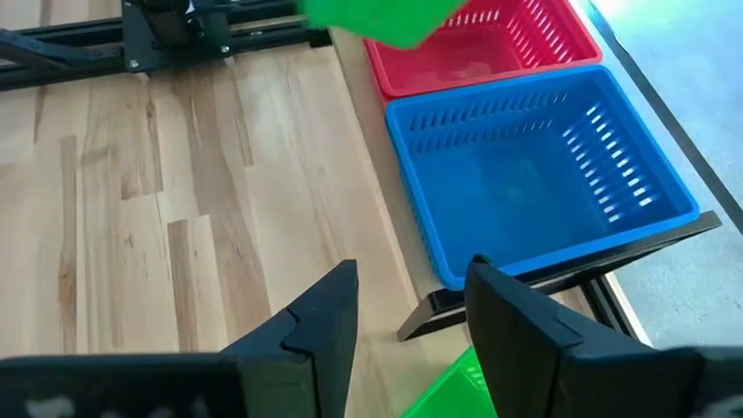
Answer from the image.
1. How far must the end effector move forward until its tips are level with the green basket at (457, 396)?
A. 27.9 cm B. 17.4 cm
B
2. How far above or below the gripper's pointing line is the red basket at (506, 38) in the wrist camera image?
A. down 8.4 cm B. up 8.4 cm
B
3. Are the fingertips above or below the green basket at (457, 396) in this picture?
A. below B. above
B
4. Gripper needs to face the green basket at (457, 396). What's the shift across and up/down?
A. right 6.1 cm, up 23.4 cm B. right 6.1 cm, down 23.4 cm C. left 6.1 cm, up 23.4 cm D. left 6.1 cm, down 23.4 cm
B
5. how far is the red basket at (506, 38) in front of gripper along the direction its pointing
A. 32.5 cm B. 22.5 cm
A
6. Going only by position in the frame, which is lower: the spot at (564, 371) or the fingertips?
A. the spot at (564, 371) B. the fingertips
A
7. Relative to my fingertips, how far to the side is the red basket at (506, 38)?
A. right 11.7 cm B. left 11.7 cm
A
